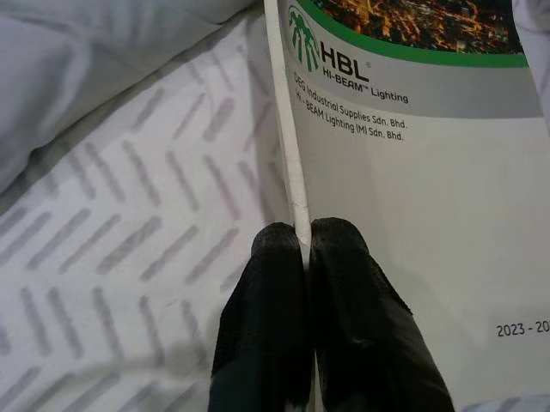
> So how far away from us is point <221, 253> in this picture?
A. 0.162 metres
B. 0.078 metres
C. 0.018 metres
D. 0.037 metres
A
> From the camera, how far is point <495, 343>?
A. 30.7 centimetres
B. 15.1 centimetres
B
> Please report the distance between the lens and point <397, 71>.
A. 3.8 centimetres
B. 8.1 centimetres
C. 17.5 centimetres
C
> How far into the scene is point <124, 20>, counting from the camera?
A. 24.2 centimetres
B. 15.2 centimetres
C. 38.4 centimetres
B
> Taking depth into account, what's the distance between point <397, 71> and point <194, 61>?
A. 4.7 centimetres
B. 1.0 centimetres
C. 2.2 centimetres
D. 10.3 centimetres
D
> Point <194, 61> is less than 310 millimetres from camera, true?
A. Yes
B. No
A
